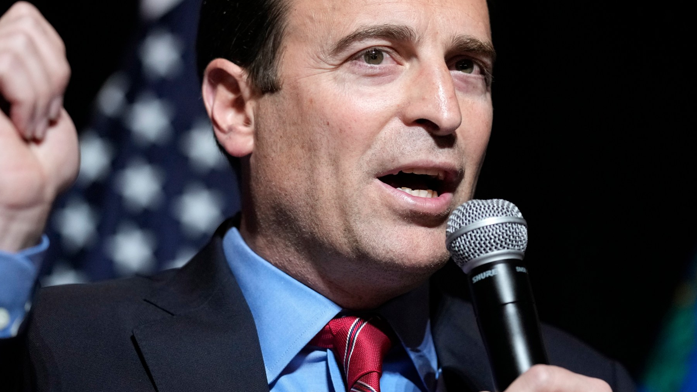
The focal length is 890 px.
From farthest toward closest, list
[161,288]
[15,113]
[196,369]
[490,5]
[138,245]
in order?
[138,245] > [490,5] > [161,288] > [196,369] > [15,113]

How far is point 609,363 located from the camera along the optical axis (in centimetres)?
204

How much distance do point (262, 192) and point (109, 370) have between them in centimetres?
46

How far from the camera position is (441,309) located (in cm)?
194

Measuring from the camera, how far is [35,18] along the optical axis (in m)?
1.22

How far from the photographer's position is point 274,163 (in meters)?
1.76

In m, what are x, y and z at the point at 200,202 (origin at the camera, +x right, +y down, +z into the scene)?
(-0.49, 0.02, 2.96)

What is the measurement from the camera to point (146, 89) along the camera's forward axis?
305 cm

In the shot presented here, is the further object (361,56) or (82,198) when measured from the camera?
(82,198)

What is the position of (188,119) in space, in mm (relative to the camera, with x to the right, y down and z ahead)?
(-546, -261, 3048)

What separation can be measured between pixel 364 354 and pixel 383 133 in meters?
0.40

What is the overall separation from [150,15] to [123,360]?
177 cm

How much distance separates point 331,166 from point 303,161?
0.08 metres

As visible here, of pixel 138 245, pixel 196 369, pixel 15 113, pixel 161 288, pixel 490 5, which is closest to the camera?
pixel 15 113

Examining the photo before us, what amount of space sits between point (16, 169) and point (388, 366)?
85 centimetres

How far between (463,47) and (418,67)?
134mm

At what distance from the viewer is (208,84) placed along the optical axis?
1970 millimetres

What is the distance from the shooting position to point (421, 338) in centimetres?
181

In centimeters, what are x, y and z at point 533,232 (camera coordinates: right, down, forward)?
(69, 14, 330)

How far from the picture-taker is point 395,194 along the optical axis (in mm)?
1594

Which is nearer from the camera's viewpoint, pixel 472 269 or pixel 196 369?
pixel 472 269

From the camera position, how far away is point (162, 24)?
307 centimetres

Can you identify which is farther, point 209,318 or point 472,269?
point 209,318
